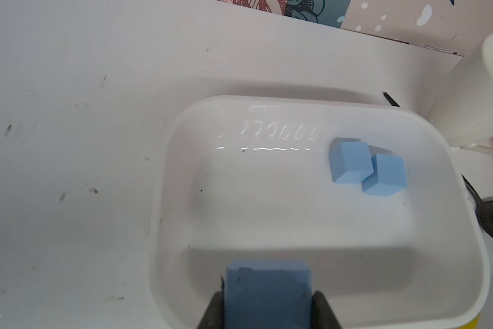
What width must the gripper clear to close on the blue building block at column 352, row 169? 3.8 centimeters.
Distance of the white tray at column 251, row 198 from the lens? 24.9 centimeters.
